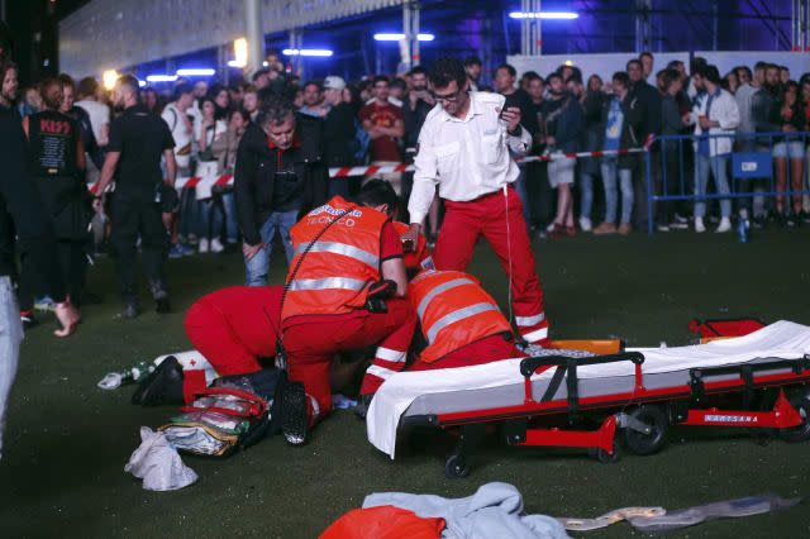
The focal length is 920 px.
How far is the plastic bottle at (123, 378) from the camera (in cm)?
568.0
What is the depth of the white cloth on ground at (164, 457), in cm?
404.7
